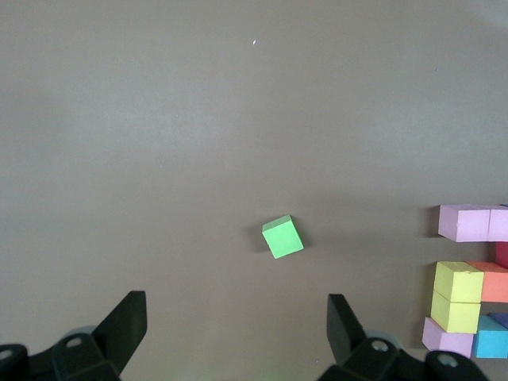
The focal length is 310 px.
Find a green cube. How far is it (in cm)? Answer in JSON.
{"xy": [282, 236], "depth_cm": 58.4}
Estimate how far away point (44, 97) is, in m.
0.613
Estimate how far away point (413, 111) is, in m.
0.607
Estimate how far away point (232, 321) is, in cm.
67.1
